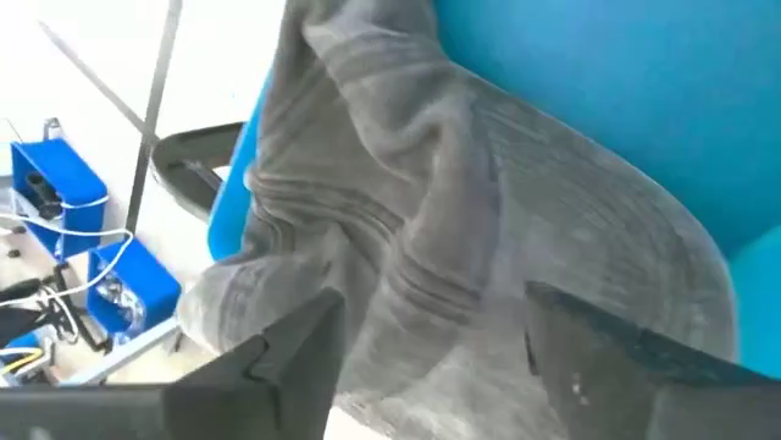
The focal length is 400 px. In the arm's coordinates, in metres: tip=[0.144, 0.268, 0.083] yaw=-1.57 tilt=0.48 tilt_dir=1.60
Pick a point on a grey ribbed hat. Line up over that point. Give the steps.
Grey ribbed hat: pixel (488, 232)
Where the gripper would land: (452, 266)
Gap right in the image ≈ 0.008 m
Gap up in the image ≈ 0.009 m
Image right, in the arm's axes = (cos(yaw), sin(yaw)) = (cos(-1.57), sin(-1.57)) = (0.001, -1.000)
Image up, in the arm's axes = (-sin(yaw), cos(yaw)) = (1.000, 0.001)
Move = gap right × image right + gap up × image up = 0.008 × (0.001, -1.000) + 0.009 × (1.000, 0.001) = (0.009, -0.008) m
Goal = tip + move = (0.144, 0.268) + (0.009, -0.008) = (0.153, 0.260) m
Length of the move = √(0.009² + (-0.008)²) = 0.012 m
Already lined up (within 0.02 m)? 0.012 < 0.02, so yes
